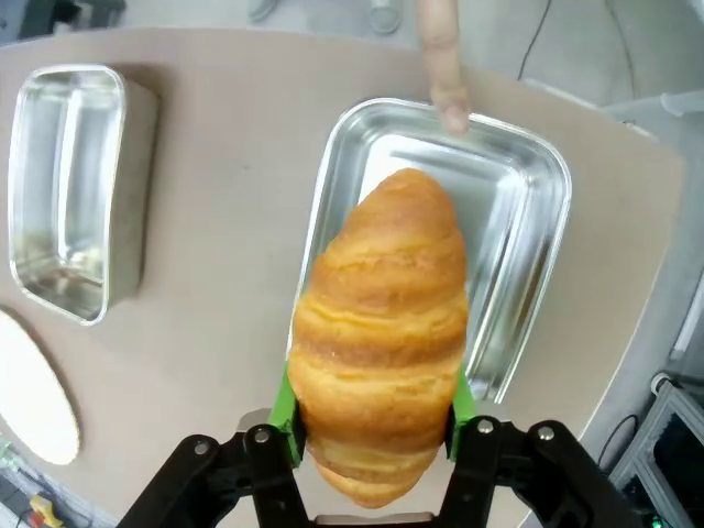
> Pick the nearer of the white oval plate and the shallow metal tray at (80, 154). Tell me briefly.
The shallow metal tray.
